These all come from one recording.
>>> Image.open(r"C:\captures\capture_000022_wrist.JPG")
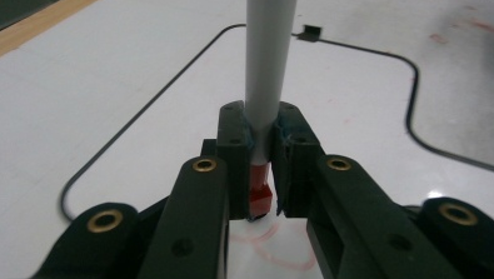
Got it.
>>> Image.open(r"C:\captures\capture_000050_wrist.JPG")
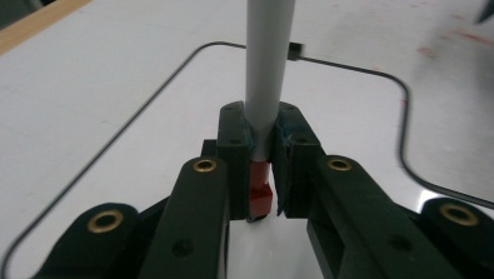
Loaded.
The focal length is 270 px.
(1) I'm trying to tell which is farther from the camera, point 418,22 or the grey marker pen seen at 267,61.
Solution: Point 418,22.
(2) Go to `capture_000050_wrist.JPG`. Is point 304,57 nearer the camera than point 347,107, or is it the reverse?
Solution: Point 347,107.
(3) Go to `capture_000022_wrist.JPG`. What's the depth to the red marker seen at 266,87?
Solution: 3.5 in.
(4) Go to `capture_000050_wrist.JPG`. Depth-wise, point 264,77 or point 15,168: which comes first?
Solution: Point 264,77.
